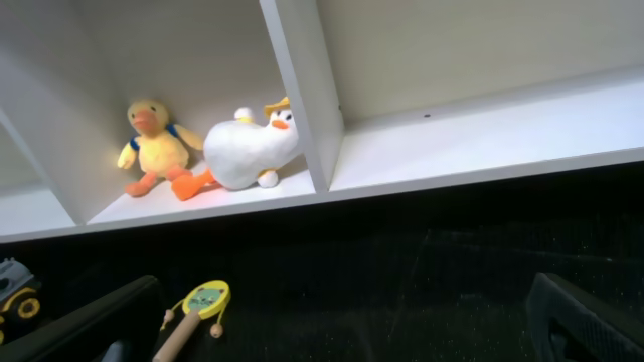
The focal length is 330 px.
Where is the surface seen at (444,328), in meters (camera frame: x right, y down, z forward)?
(0.099, 0.115, 0.261)

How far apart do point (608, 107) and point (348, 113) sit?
29.3 cm

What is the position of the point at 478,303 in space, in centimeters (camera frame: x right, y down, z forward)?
(13.1, 9.9, 27.2)

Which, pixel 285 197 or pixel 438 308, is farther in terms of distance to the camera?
pixel 285 197

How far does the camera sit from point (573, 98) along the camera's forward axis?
368mm

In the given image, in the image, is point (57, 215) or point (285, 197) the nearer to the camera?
point (285, 197)

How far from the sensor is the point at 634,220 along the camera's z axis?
1.003 ft

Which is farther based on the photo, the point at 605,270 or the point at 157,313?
the point at 605,270

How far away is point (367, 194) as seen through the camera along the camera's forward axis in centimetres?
31.3

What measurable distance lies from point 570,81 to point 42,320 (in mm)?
723

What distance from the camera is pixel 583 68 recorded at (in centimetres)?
41.5

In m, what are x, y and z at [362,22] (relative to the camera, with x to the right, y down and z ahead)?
(0.054, -0.205, 0.416)

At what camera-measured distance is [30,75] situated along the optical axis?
36.7cm

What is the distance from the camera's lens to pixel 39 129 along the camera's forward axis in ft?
1.217

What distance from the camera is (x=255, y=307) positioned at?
1.090ft

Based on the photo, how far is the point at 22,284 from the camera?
1.341ft

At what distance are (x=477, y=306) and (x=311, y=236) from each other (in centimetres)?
20.2

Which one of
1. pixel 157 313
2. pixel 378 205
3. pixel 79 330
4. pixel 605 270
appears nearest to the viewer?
pixel 79 330

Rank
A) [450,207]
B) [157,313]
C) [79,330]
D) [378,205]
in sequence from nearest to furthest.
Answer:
1. [79,330]
2. [157,313]
3. [450,207]
4. [378,205]

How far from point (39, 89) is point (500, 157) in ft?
1.635

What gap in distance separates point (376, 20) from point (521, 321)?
1.184ft

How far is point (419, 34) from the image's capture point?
416 mm

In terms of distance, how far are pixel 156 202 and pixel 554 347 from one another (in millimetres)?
420
